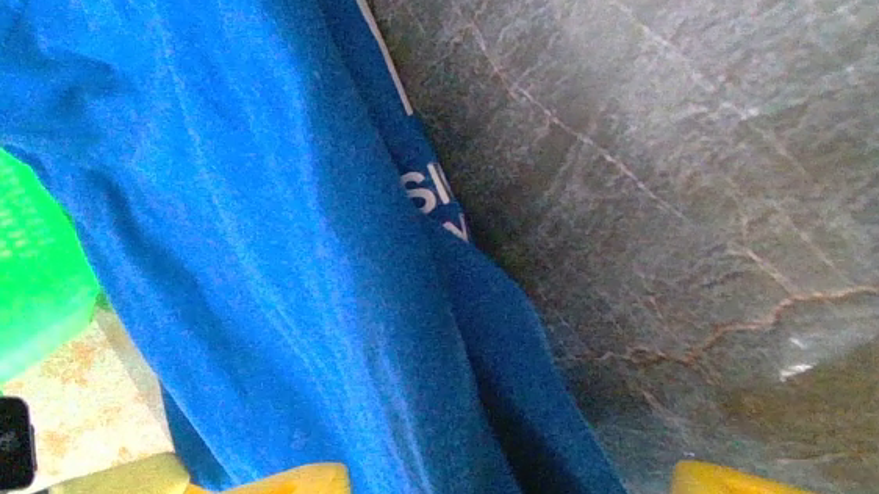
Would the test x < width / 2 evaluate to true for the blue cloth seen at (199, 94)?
Yes.

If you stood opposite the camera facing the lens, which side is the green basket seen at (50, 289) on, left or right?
Right.

